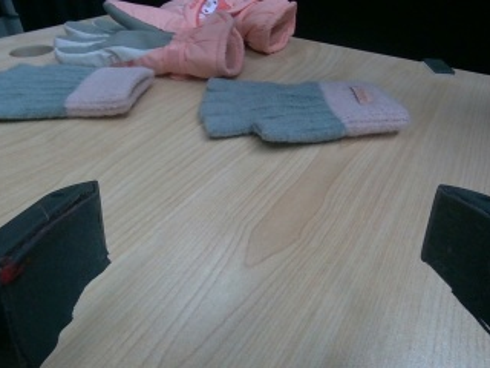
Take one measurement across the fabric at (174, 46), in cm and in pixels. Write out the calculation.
Actual size ≈ 20.1 cm
Opposite edges: (55, 46), (242, 46)
Apparent size = 242 − 55 = 187 px
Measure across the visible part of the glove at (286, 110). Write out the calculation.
Actual size ≈ 16.1 cm
Opposite edges: (201, 109), (408, 113)
Apparent size = √((408 − 201)² + (113 − 109)²) = 207 px
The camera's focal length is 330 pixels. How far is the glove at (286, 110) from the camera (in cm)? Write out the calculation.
Depth = focal length × actual size ÷ apparent size = 330 × 16.1 ÷ 207 = 25.7 cm
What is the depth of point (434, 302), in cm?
14.3
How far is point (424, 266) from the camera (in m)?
0.159
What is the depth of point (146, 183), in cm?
20.6
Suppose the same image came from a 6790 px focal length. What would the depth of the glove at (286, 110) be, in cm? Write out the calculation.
Depth = focal length × actual size ÷ apparent size = 6790 × 16.1 ÷ 207 = 528.1 cm
